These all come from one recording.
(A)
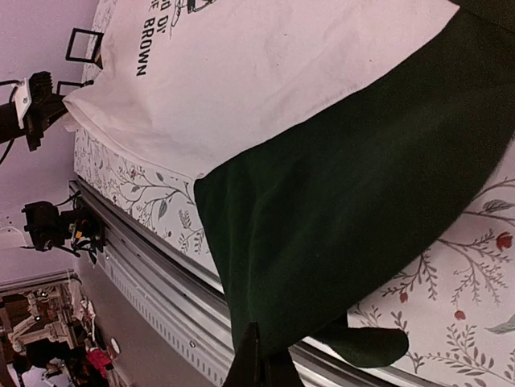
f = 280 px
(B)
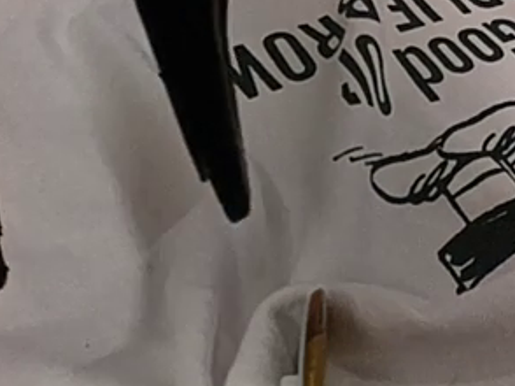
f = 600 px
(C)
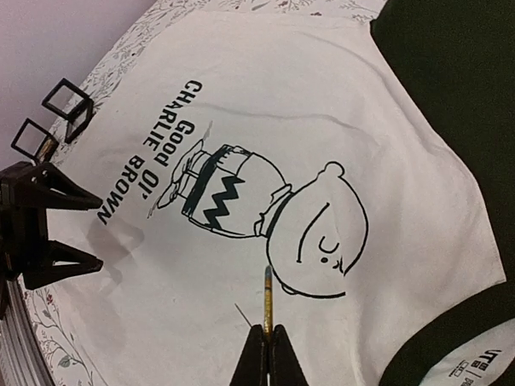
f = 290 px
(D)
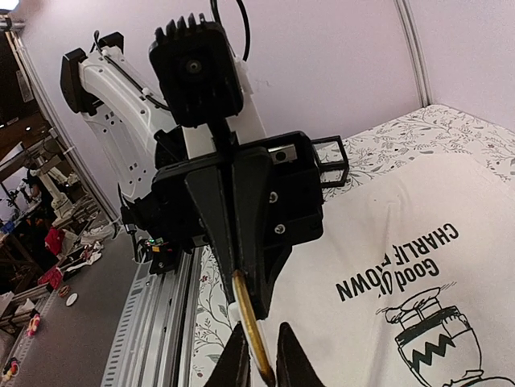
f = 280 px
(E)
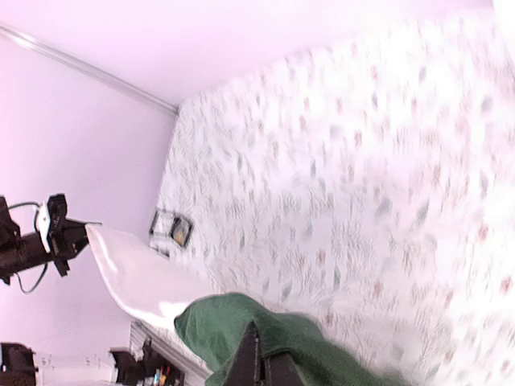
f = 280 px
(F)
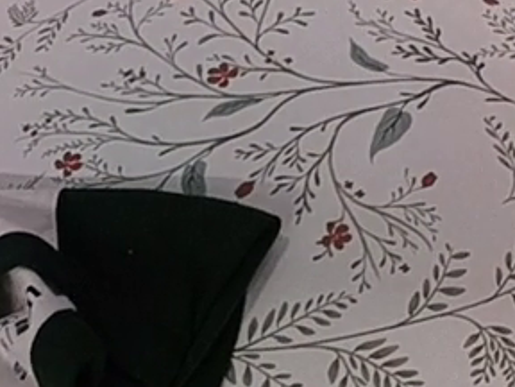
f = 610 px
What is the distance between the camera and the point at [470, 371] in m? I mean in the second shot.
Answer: 0.135 m
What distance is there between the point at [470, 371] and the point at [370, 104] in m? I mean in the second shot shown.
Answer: 0.097 m
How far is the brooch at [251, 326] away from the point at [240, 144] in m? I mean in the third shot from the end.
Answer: 0.114 m
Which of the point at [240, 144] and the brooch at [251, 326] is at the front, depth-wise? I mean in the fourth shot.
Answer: the brooch at [251, 326]
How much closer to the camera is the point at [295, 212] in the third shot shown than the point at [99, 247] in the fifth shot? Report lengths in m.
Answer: 0.156 m
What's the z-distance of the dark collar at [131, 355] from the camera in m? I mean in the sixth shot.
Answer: 0.243 m
